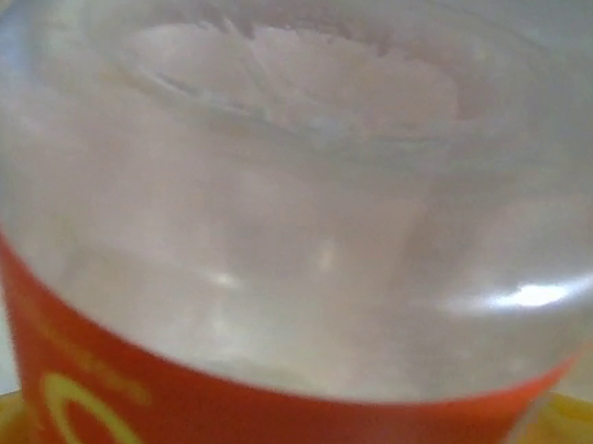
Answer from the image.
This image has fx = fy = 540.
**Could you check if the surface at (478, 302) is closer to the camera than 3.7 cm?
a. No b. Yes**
a.

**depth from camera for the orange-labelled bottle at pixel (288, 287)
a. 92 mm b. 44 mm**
a.

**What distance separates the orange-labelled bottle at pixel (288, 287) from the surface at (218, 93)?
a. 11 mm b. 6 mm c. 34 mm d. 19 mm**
c.

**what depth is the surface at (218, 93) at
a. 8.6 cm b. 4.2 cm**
a.

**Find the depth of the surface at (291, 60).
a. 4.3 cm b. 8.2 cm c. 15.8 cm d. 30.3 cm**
b.

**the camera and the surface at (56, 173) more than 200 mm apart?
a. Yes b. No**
b.

